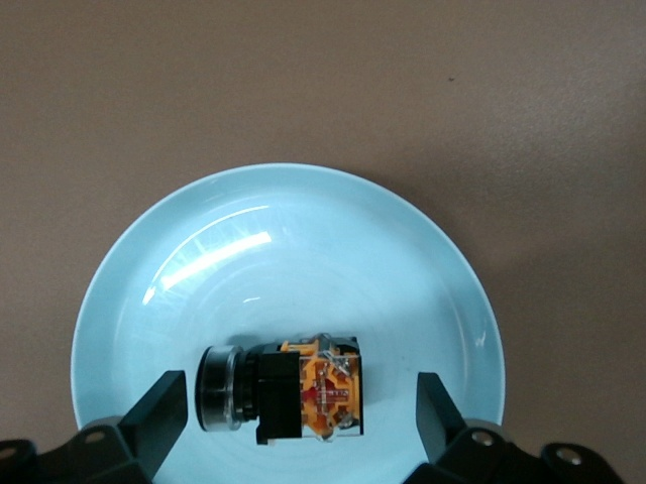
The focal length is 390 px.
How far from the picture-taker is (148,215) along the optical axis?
16.5 centimetres

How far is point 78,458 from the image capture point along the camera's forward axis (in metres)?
0.096

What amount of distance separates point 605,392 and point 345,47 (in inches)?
7.90

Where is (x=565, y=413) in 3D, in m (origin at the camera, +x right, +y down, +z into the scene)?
(0.113, 0.079, 0.182)

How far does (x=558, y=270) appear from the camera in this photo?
0.179 meters

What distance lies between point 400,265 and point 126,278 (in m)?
0.121

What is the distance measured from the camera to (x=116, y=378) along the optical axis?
0.178 m

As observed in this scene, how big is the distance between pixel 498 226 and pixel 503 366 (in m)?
0.062

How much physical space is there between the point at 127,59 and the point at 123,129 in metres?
0.032

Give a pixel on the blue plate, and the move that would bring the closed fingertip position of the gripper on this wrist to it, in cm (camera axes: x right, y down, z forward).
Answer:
(303, 222), offset (0.0, -7.3, 0.8)

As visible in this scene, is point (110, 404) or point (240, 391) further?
point (110, 404)

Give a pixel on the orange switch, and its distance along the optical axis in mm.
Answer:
[283, 389], 153 mm

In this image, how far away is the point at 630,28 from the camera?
17.3cm

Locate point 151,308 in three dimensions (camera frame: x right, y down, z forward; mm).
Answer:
(-80, 28, 178)

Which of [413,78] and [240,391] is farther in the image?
[413,78]

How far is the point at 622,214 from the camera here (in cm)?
17.7

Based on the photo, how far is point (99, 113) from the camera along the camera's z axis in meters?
0.184

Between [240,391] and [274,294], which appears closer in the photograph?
[240,391]

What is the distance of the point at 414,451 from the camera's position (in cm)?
17.7
